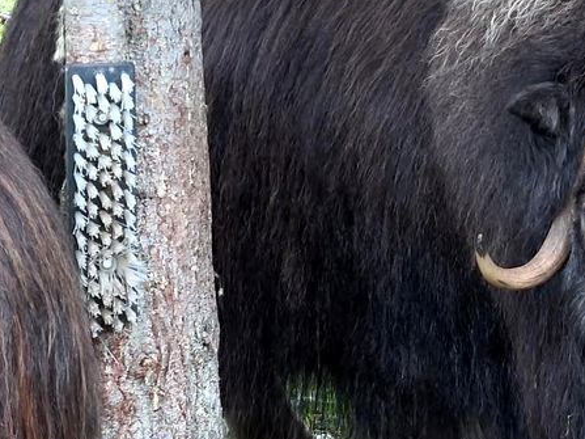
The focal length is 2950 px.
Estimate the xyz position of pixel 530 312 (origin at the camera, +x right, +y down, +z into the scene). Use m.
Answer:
(0.52, 0.20, 6.43)

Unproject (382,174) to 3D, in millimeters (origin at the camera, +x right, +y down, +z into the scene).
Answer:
(208, -103, 6804)

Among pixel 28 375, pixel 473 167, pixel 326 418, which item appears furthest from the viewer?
pixel 326 418

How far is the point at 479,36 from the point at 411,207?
1.58ft

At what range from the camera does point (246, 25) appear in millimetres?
7400

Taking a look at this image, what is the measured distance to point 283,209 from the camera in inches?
286

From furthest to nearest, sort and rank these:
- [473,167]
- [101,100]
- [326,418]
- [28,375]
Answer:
[326,418] > [473,167] > [101,100] > [28,375]

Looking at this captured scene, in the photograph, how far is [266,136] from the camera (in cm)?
726

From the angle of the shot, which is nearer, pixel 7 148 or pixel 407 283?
pixel 7 148

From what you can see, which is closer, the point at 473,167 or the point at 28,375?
the point at 28,375

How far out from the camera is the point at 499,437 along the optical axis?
7.04 m

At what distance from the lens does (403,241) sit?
6.84 metres

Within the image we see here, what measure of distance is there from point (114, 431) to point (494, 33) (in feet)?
4.33

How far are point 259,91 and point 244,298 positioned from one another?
1.84 feet

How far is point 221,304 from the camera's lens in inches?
298

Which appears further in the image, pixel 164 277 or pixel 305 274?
pixel 305 274

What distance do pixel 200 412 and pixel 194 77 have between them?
2.29 ft

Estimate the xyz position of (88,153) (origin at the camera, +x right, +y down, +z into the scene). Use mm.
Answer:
(-374, -120, 5418)

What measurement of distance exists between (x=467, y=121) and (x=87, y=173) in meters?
1.25

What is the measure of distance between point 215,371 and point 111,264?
24.9 inches

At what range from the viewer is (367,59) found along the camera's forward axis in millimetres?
6884

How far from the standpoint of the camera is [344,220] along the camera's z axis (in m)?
7.09

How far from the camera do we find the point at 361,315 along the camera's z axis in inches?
284
